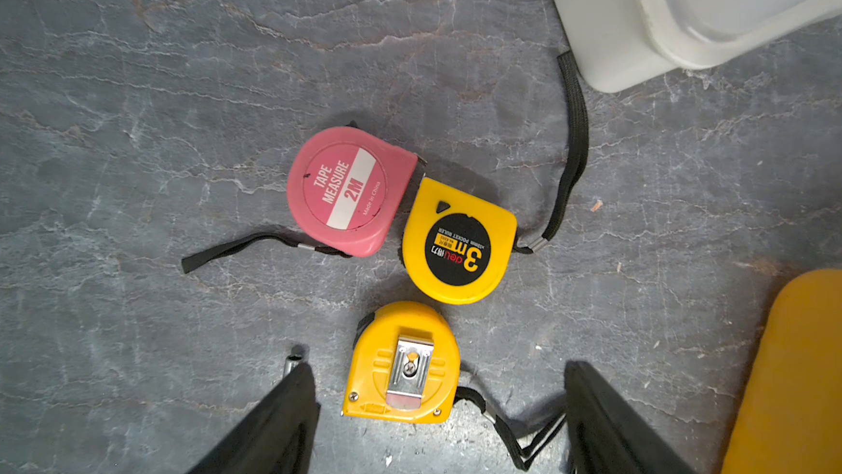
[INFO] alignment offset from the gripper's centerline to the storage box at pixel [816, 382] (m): 0.205 to the right and 0.072 down
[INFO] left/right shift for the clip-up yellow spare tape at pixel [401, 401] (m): 0.018 to the left
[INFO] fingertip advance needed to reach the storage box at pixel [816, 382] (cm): 5.2
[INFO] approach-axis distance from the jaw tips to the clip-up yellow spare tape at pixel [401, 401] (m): 0.042
